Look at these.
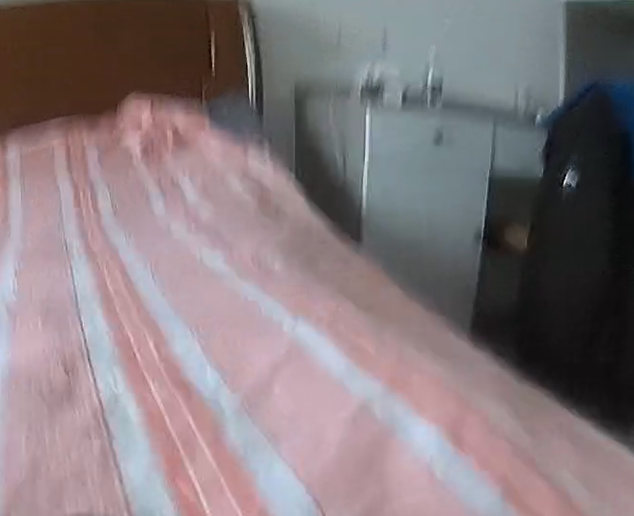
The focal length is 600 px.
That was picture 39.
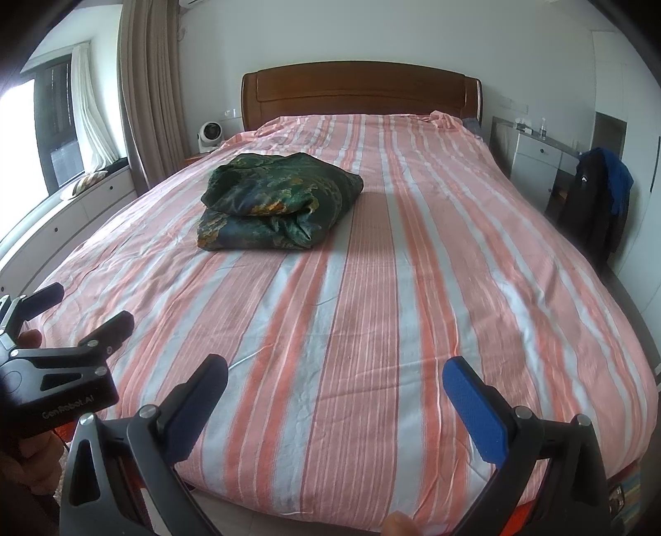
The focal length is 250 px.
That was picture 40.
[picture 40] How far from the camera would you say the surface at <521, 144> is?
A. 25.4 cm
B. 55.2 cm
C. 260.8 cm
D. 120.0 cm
D

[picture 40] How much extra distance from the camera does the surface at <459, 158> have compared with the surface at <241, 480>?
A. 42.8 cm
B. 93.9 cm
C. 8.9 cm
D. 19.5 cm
B

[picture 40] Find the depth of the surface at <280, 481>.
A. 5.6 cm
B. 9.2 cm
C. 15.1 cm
C

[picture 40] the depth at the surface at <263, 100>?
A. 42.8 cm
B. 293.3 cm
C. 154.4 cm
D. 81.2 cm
C

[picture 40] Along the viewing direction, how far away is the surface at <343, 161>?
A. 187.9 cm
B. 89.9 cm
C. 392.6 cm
B

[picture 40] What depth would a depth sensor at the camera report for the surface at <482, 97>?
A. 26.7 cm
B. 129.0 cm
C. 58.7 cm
B

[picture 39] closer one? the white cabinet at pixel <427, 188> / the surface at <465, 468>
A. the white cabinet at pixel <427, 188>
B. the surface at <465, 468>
B

